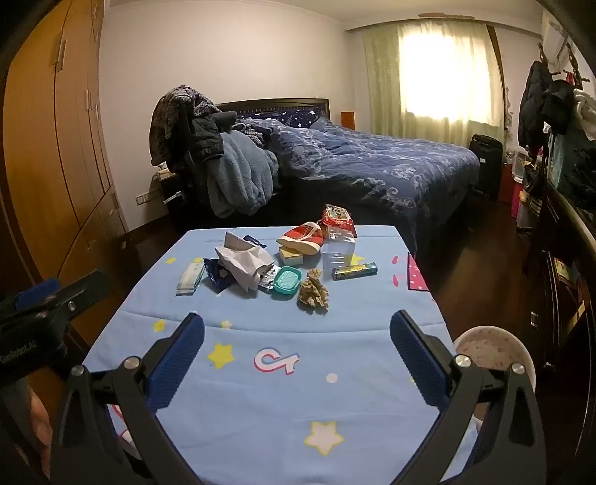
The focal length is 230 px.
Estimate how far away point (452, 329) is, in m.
0.783
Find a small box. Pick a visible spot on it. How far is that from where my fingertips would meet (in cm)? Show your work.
Where the fingertips would meet: pixel (300, 311), depth ≈ 12.9 cm
Small box: pixel (292, 258), depth ≈ 42.2 cm
Forward = object depth - fingertip depth = 42.2 - 12.9 = 29.3 cm
Right of the fingertips ≈ -1.2 cm
Down from the fingertips ≈ -1.8 cm
Straight-line distance = sqrt(forward^2 + right^2 + down^2) = sqrt(29.3^2 + (-1.2)^2 + (-1.8)^2) = 29.4 cm
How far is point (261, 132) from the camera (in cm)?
103.8
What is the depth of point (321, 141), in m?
1.066
